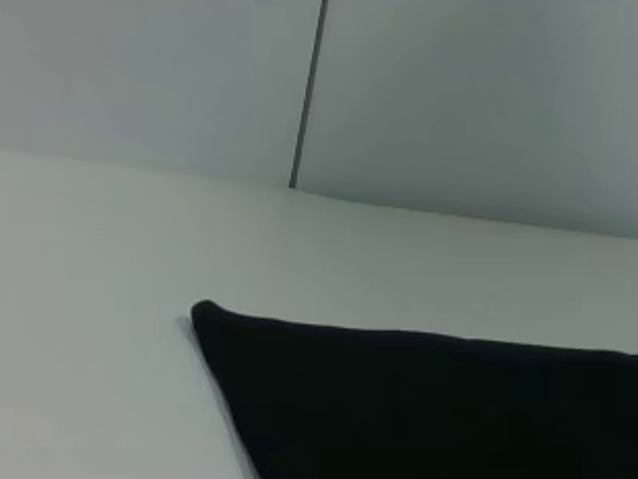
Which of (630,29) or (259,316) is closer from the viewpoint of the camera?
(259,316)

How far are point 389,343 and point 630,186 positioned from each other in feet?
1.492

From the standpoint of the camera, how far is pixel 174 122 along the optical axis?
3.037 ft

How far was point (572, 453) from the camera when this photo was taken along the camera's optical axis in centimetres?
52.0

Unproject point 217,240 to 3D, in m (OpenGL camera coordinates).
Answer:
(-0.062, -0.001, -0.768)

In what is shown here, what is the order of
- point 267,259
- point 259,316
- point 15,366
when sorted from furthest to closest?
1. point 267,259
2. point 259,316
3. point 15,366

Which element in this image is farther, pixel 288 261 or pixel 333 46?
pixel 333 46

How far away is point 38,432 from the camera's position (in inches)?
17.98

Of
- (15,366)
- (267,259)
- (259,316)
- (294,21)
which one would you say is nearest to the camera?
(15,366)

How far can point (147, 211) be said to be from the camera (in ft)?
2.642

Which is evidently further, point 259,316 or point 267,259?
point 267,259

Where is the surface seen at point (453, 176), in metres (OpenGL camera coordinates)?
(0.104, 0.049, -0.975)

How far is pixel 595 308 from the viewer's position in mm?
773

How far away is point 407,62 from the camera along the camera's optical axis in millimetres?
946

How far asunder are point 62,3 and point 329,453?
0.516 meters

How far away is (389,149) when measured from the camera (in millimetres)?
961

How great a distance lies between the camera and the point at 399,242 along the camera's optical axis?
848mm

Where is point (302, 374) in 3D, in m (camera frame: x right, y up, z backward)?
(-0.007, -0.060, -0.552)

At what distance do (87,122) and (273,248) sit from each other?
217 mm

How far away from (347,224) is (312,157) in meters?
0.094

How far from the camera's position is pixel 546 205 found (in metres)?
0.994

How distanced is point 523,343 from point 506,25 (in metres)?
0.360

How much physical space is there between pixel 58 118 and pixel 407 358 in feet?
1.353
